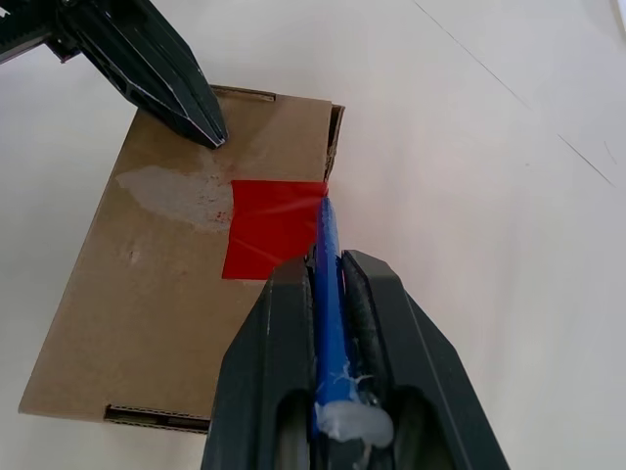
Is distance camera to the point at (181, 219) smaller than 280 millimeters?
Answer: yes
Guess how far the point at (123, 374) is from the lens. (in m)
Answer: Its depth is about 0.116 meters.
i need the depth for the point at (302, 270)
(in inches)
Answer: 3.1 inches, roughly.
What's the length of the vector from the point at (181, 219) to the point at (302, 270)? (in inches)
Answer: approx 3.2 inches
